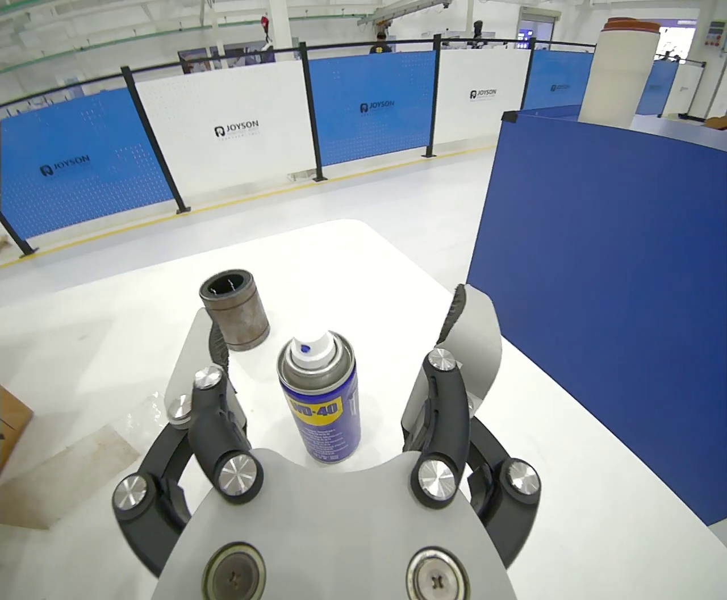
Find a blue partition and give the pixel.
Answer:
[602, 296]

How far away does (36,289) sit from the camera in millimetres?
1700

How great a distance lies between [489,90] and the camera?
286.5cm

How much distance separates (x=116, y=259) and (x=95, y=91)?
4.273ft

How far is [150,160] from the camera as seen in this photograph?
2.215m

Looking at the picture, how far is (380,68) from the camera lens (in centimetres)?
243.1

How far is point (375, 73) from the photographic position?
96.10 inches

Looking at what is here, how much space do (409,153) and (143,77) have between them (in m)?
2.529

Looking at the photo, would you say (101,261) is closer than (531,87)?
Yes

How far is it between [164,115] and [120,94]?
0.306 metres

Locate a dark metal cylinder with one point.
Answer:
(235, 309)

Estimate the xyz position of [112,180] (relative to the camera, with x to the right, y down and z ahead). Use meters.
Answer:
(-1.874, -0.945, 2.178)

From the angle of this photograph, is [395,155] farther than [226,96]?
Yes

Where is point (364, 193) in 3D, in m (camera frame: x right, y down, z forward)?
(0.172, -0.922, 2.459)

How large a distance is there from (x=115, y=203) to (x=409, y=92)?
9.444 ft

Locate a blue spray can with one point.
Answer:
[321, 393]

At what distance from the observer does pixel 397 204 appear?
2.198 m

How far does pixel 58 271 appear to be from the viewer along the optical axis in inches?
73.32

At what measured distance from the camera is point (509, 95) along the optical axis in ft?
9.792
